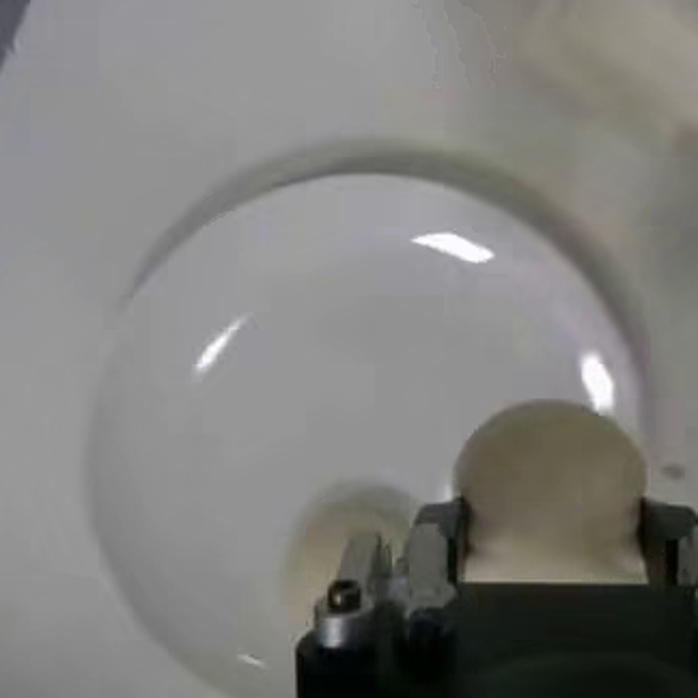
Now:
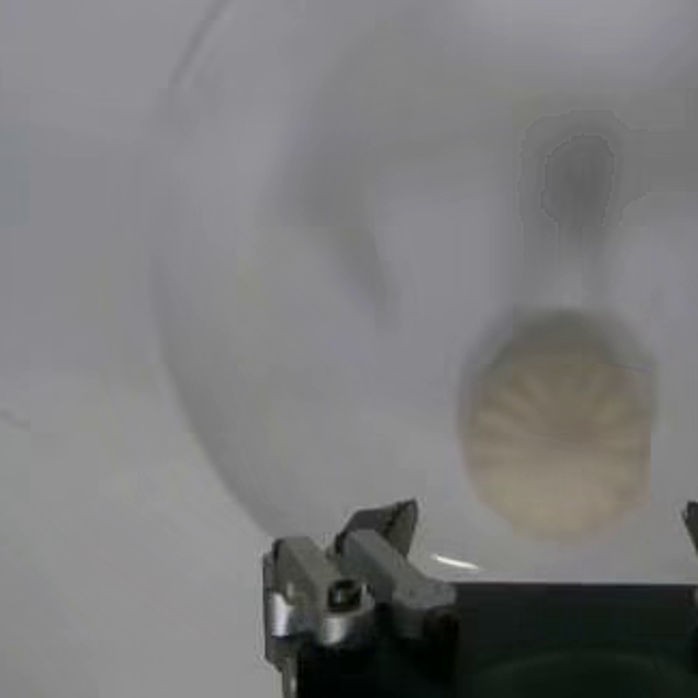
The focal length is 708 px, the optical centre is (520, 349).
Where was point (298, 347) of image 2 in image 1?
[184, 452]
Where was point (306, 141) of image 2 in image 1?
[243, 312]
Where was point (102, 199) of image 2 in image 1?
[75, 298]
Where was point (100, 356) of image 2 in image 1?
[30, 408]
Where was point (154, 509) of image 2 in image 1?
[29, 531]
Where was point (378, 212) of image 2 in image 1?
[277, 375]
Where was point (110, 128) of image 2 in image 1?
[101, 250]
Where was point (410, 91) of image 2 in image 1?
[330, 301]
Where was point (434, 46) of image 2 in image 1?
[358, 277]
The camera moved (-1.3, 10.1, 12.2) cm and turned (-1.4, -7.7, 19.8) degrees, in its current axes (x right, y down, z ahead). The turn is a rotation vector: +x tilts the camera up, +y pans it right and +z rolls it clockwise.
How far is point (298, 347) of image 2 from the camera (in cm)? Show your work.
Match in image 1: (184, 452)
Lens distortion: small
With the camera's turn undone = (184, 452) rotated by (1.4, 7.7, -19.8) degrees = (342, 516)
Disparity in y = 516 - 347 = 169 px
Pixels from centre = 516 - 349 = 167 px
Depth = (focal length * move down - pixels from centre * move ahead) / disparity = (708 * 10.1 - 167 * 12.2) / 169 = (7150.8 - 2037.4) / 169 = 5113.4 / 169 = 30.3 cm
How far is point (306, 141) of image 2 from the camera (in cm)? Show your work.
Match in image 1: (243, 312)
Lens distortion: small
With the camera's turn undone = (243, 312) rotated by (1.4, 7.7, -19.8) degrees = (347, 373)
Disparity in y = 373 - 141 = 232 px
Pixels from centre = 373 - 349 = 24 px
Depth = (focal length * move down - pixels from centre * move ahead) / disparity = (708 * 10.1 - 24 * 12.2) / 232 = (7150.8 - 292.8) / 232 = 6858 / 232 = 29.6 cm
